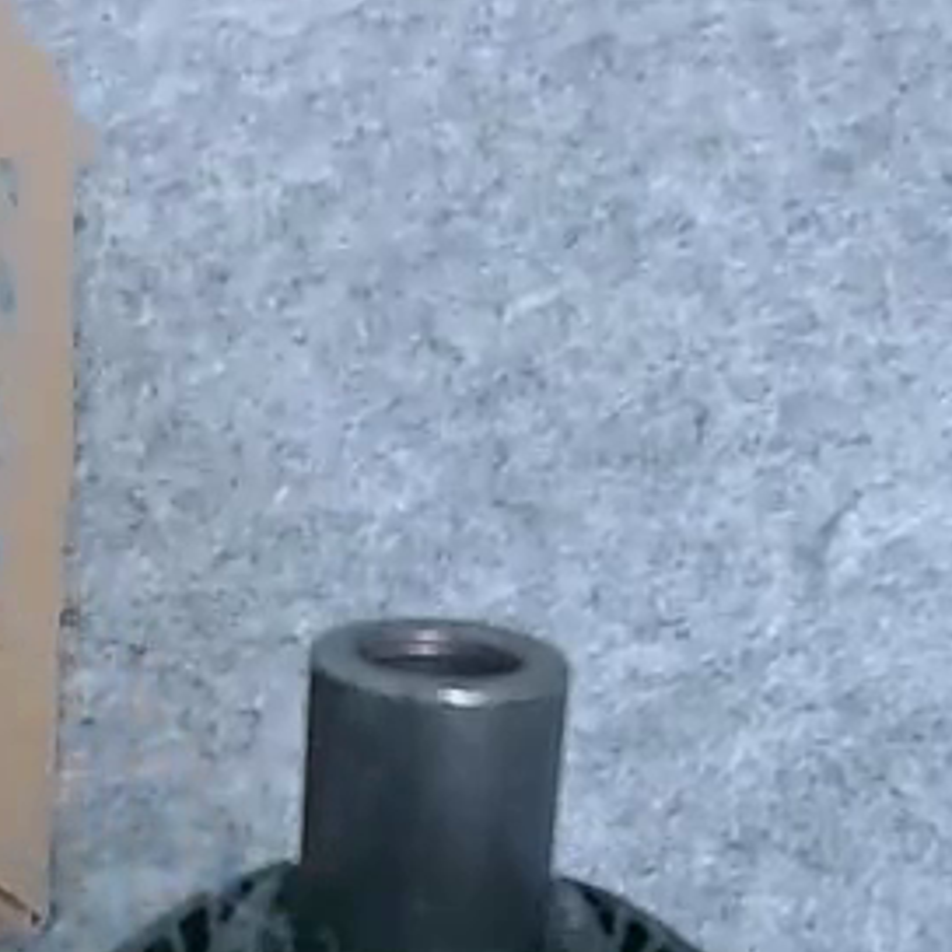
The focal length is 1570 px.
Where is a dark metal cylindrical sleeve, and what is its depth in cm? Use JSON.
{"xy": [439, 719], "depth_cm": 10.7}
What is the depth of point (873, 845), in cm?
19.9
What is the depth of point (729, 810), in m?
0.205
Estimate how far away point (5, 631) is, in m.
0.217
